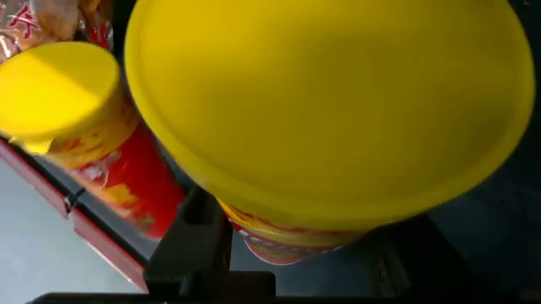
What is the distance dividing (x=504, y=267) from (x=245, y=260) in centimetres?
27.8

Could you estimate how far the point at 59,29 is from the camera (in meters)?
0.392

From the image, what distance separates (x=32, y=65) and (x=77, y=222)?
24.0cm

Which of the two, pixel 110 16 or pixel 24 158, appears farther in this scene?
pixel 110 16

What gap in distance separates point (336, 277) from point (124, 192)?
8.59 inches

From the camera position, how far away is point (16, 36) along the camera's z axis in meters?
0.379

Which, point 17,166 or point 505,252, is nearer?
point 505,252

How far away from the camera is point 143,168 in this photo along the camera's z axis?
0.652ft

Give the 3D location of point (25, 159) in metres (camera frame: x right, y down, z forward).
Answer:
(-0.321, 0.007, 0.365)

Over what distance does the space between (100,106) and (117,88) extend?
0.045 feet

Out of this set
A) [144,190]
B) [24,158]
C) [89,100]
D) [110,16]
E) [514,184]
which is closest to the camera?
[89,100]

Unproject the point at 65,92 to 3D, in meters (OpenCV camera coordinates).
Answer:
(-0.104, -0.032, 0.141)

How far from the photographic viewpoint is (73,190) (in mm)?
339

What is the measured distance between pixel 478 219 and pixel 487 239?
22 mm

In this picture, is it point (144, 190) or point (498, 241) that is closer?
point (144, 190)

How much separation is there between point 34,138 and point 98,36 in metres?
0.387

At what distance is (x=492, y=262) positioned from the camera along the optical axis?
30.3 cm

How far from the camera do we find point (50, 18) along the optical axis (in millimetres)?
380

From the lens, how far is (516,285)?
0.289 meters

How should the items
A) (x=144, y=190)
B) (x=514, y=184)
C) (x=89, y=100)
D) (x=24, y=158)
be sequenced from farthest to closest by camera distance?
(x=24, y=158) → (x=514, y=184) → (x=144, y=190) → (x=89, y=100)

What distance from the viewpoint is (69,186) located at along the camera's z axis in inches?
13.46

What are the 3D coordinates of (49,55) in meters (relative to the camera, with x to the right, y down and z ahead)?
(-0.122, -0.055, 0.154)

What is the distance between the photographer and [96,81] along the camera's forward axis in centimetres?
14.4
